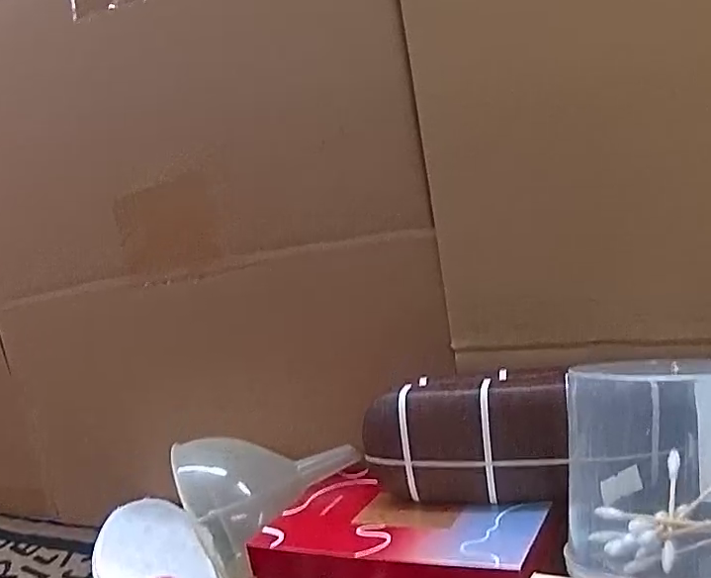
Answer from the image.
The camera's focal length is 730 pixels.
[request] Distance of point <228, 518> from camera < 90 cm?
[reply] Yes.
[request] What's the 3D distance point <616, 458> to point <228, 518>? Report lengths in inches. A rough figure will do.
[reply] 8 in.
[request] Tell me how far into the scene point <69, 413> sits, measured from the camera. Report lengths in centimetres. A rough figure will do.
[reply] 50 cm.
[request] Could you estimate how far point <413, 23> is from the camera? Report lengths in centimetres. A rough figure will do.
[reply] 35 cm.
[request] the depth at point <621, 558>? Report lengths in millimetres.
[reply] 254 mm.
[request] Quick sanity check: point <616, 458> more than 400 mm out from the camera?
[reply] No.
